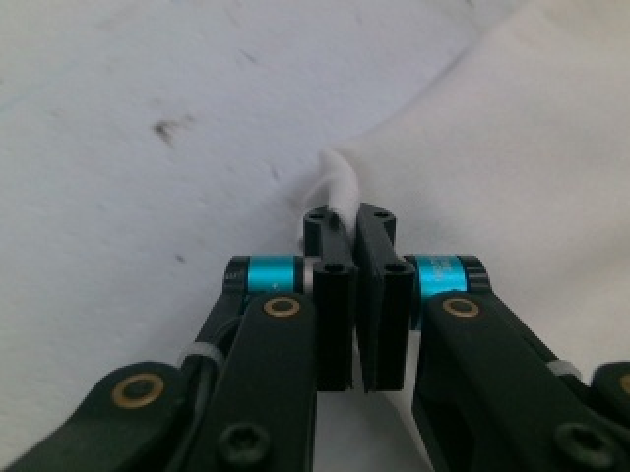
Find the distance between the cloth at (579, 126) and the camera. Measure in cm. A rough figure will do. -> about 15 centimeters
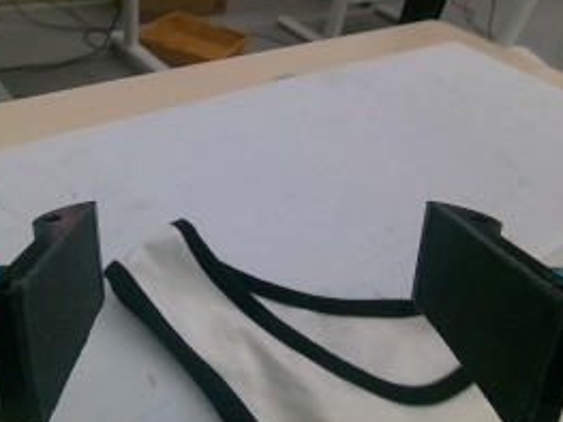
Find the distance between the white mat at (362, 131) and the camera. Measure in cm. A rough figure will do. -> about 38 centimeters
